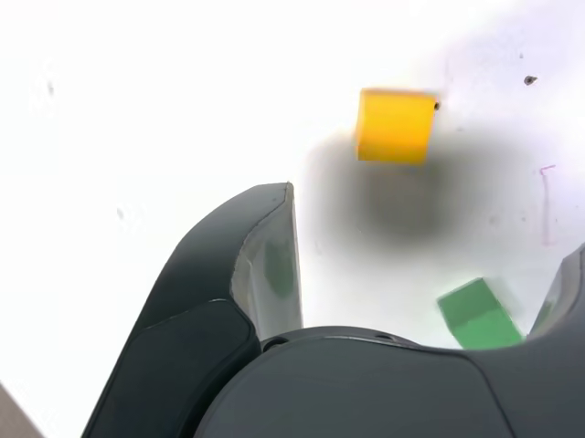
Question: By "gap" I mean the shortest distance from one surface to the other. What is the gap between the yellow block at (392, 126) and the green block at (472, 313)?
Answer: 123 mm

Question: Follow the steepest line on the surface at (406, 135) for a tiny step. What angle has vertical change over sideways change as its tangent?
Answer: 7 deg

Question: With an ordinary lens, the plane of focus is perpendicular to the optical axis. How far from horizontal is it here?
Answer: 24 deg

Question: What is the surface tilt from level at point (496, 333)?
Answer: 5 deg

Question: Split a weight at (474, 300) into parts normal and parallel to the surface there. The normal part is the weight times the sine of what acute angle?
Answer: 3 deg

